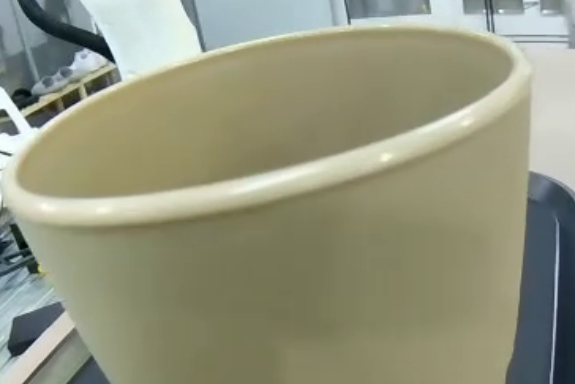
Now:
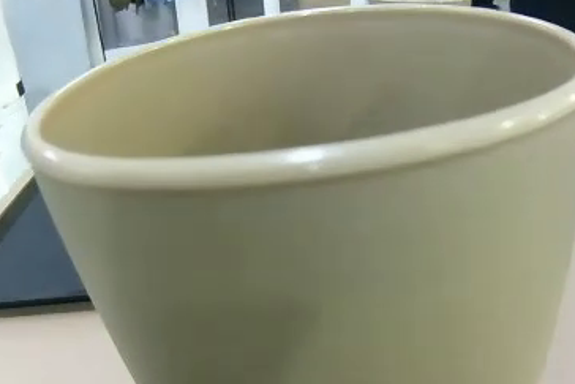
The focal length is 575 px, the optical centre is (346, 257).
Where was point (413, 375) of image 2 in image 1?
moved
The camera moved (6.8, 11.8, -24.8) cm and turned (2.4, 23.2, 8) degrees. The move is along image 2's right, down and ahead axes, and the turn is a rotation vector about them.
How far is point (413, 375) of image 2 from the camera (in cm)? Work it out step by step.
Match in image 1: it moved, so can't triangulate
Estimated depth ≈ 6.7 cm
